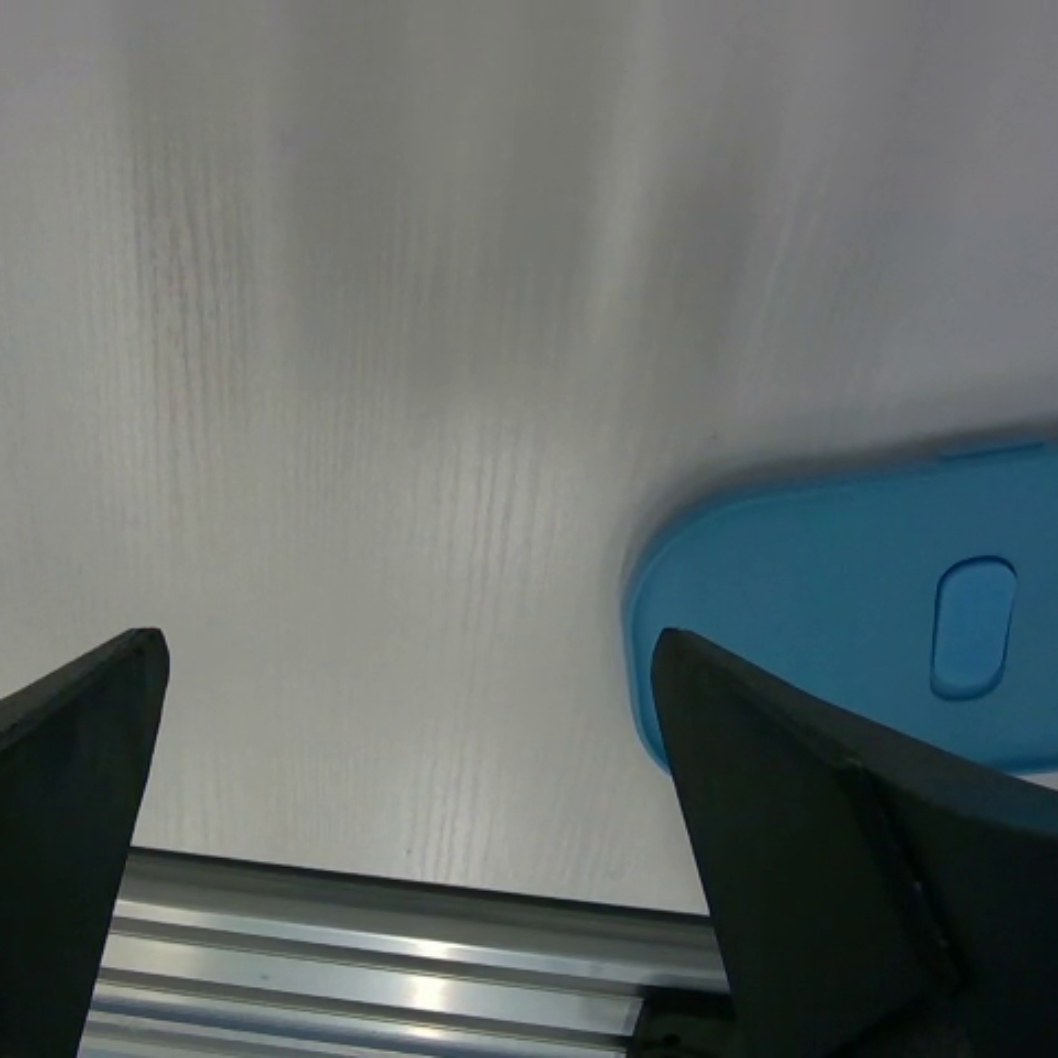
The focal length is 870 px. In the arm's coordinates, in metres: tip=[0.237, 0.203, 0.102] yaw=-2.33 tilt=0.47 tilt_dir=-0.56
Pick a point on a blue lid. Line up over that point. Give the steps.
Blue lid: at (933, 596)
Going straight down, the gripper lands at: (444, 474)
Gap right in the image ~ 0.132 m
Gap up in the image ~ -0.032 m
Image right, in the arm's axes = (cos(yaw), sin(yaw)) = (cos(-2.33), sin(-2.33)) = (-0.688, -0.725)
Image up, in the arm's axes = (-sin(yaw), cos(yaw)) = (0.725, -0.688)
Move = gap right * image right + gap up * image up = 0.132 * (-0.688, -0.725) + (-0.032) * (0.725, -0.688) = (-0.114, -0.074) m
Goal = tip + move = (0.237, 0.203) + (-0.114, -0.074) = (0.123, 0.129) m
Length of the move = sqrt((-0.114)**2 + (-0.074)**2) = 0.136 m
Lined up to begin with (within 0.02 m)? 0.136 >= 0.02, so no
